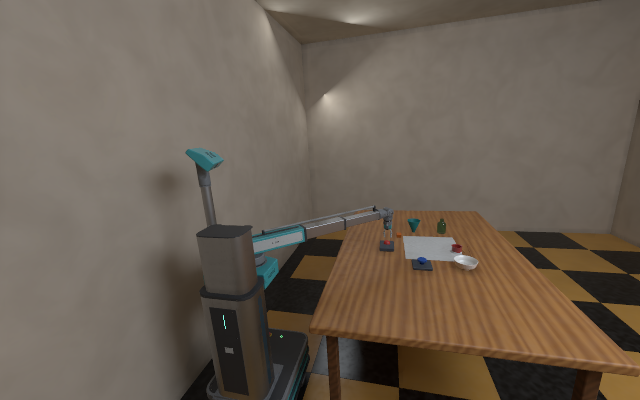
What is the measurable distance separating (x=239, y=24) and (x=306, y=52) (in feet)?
6.38

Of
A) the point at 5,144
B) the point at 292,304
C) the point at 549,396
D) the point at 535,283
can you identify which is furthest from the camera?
the point at 292,304

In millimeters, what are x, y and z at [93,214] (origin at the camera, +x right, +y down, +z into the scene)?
(-1056, 68, 1247)

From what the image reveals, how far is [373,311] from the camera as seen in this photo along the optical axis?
1.39 m

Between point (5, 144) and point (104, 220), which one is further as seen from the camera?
point (104, 220)

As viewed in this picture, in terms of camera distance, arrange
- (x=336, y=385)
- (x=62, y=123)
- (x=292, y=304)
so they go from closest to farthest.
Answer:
(x=62, y=123), (x=336, y=385), (x=292, y=304)

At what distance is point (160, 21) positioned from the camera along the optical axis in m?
1.61

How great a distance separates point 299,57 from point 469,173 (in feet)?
10.31

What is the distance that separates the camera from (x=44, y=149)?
1069mm

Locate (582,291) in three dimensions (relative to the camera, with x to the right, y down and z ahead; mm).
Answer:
(2553, 890, 2603)

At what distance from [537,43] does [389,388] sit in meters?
4.40

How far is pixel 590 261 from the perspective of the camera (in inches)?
123.21

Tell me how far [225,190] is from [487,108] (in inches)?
147.03

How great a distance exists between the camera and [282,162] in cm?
346.5

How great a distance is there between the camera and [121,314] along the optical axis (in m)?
1.38

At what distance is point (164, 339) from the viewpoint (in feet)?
5.40

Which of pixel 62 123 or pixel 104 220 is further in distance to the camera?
pixel 104 220

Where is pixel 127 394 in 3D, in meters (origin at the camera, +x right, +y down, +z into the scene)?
(-1.016, 1.027, 1.413)

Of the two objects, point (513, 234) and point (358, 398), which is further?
point (513, 234)

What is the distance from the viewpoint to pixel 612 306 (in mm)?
2375

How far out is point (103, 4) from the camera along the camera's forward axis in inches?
50.69

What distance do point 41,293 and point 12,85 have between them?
2.604ft

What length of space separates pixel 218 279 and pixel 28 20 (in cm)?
126.5
